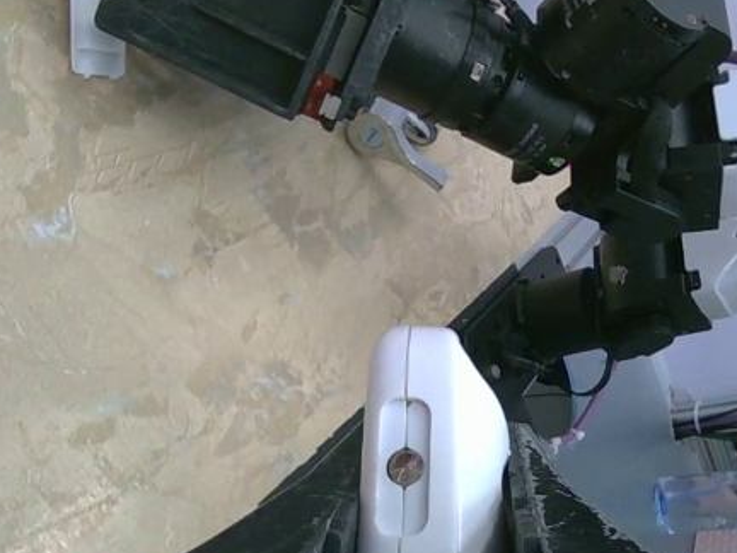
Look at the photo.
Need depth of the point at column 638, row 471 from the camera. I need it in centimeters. 69.2
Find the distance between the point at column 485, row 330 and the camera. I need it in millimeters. 512
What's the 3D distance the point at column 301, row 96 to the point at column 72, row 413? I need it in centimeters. 14.5
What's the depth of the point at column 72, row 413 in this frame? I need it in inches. 11.0
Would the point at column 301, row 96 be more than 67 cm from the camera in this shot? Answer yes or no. no
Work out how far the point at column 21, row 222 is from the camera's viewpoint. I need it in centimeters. 28.5
